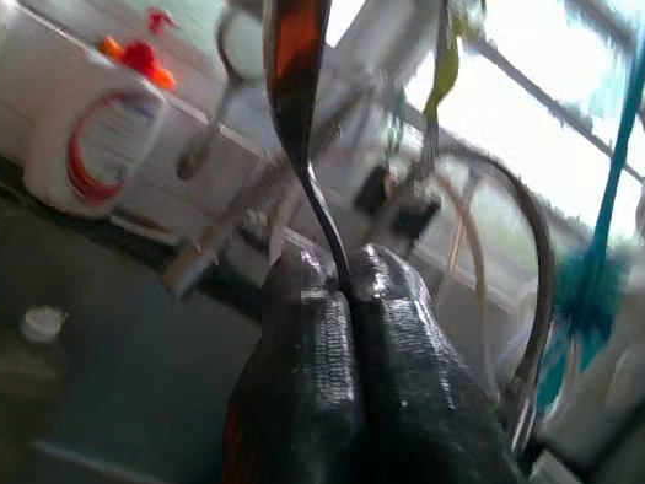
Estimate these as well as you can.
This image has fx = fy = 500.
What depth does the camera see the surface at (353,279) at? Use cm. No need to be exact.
approximately 8 centimeters

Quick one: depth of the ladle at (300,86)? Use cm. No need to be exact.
approximately 8 centimeters

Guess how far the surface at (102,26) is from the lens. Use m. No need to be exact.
approximately 0.49 meters

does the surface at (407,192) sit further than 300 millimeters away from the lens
yep

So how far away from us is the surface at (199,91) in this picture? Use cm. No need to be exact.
approximately 51 centimeters

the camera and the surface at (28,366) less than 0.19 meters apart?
nope

